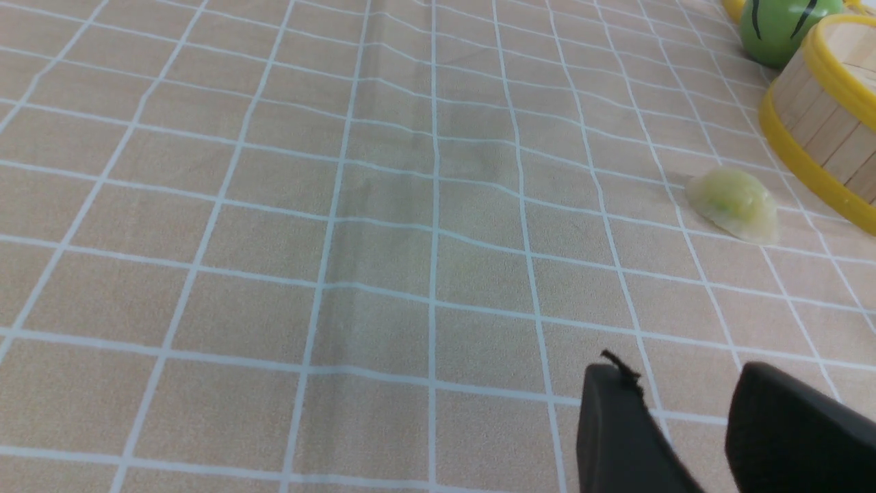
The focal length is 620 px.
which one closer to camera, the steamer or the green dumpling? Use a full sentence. Of the steamer and the green dumpling, the lower depth value goes to the green dumpling.
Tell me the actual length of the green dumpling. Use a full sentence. The longest visible dimension of the green dumpling is 55 millimeters.
